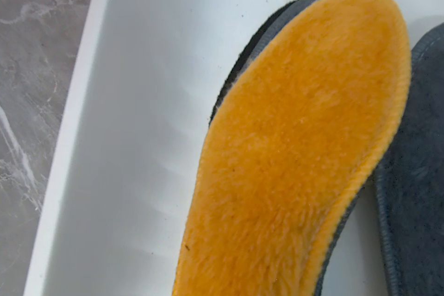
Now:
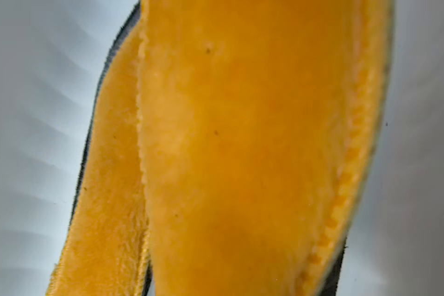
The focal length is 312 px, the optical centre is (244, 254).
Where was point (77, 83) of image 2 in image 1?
[177, 151]
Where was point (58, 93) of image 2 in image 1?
[160, 166]
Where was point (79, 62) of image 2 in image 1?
[179, 125]
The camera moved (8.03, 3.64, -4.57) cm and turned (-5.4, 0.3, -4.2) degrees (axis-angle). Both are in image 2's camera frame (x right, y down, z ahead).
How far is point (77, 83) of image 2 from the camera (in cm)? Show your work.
Same point in image 1: (177, 151)
Lens distortion: small, but non-square pixels can throw off triangulation
Depth by eye ≈ 21.2 cm
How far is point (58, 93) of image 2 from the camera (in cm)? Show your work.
Same point in image 1: (160, 166)
Lens distortion: small, but non-square pixels can throw off triangulation
Depth by eye ≈ 20.3 cm
